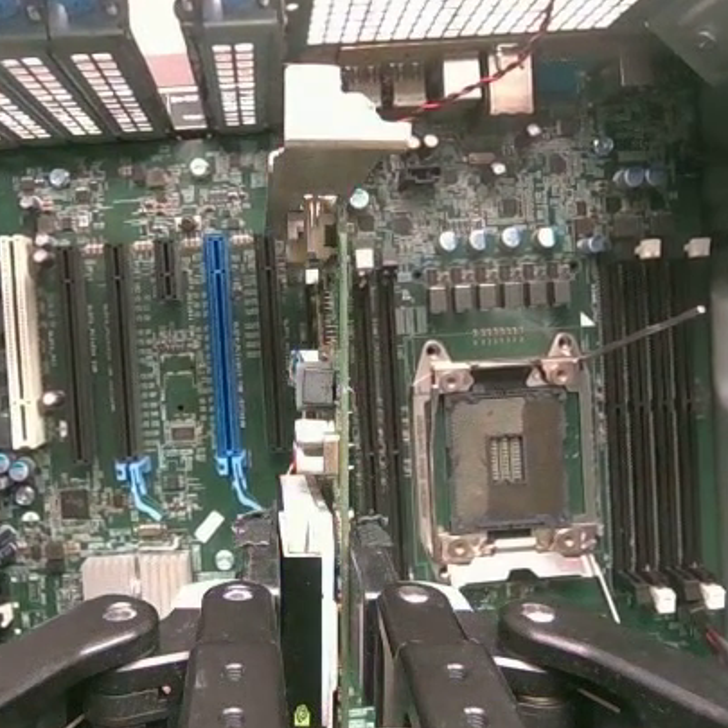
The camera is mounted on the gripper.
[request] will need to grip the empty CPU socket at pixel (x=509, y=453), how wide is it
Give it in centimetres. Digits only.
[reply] 5.1
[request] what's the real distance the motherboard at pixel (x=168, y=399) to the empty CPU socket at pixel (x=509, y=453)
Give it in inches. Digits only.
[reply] 5.7
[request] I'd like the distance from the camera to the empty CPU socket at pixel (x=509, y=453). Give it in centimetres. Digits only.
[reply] 29.9
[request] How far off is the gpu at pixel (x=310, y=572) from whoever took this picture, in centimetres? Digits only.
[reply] 13.0
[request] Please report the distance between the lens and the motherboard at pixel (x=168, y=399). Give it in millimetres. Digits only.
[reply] 298
